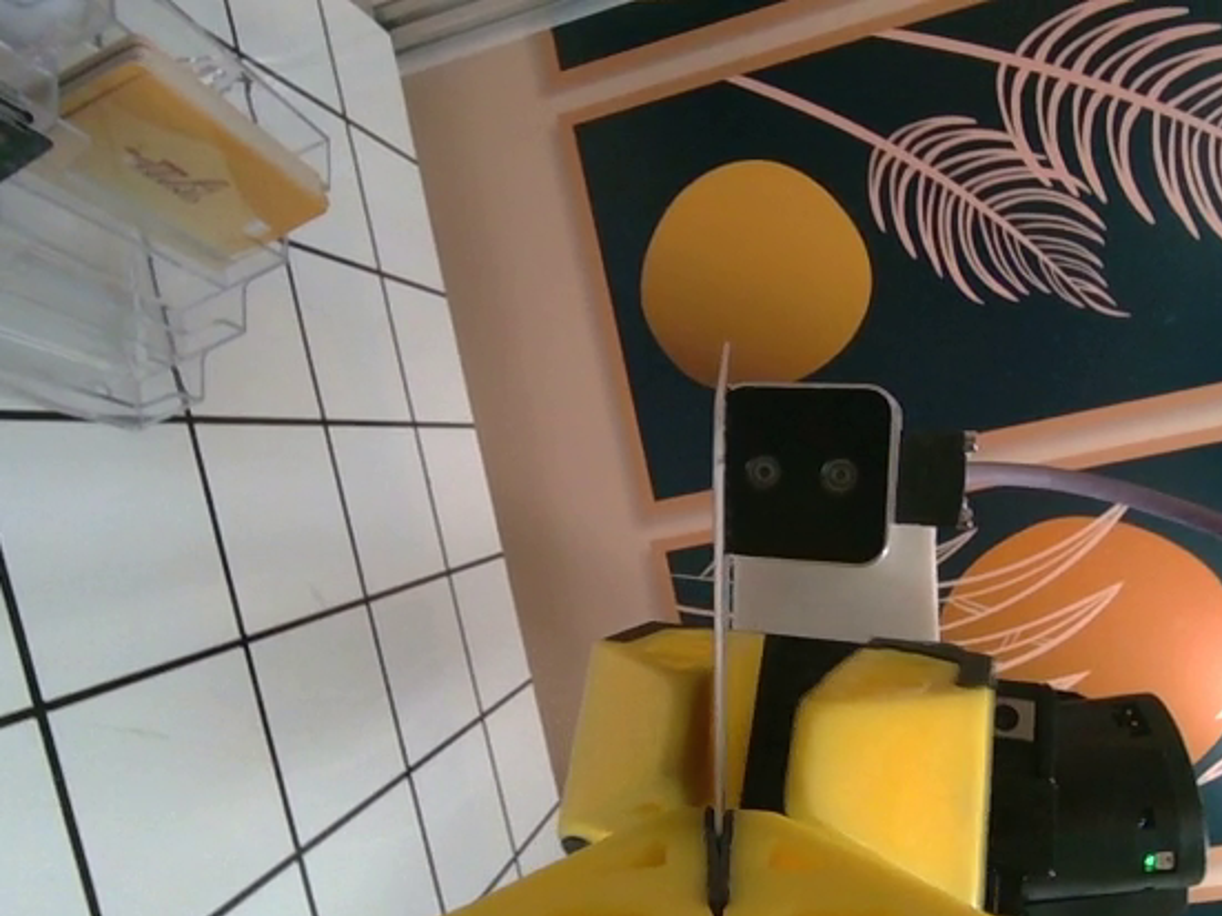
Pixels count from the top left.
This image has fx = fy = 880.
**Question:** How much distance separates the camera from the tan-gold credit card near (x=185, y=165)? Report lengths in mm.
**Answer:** about 290mm

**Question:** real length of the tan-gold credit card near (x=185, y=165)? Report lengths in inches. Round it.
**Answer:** about 3in

